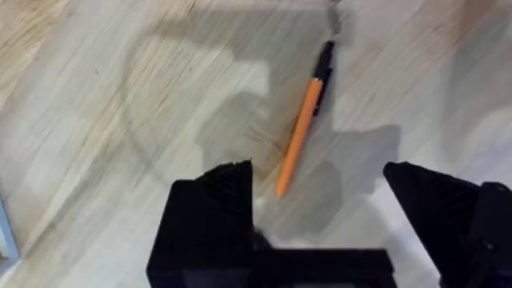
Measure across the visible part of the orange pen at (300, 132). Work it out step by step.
Physical span: about 14.5 cm
Edges: (279, 195), (333, 42)
Span in the image = sqrt((333 - 279)^2 + (195 - 42)^2) = 162 px
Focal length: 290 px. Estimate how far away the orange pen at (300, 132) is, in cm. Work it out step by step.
Distance from the camera = focal length * physical span / span in the image = 290 * 14.5 / 162 = 26.0 cm
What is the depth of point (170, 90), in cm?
26.3
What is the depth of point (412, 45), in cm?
25.2
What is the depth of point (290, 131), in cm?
27.1
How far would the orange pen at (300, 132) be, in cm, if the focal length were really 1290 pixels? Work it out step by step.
Distance from the camera = focal length * physical span / span in the image = 1290 * 14.5 / 162 = 115.5 cm
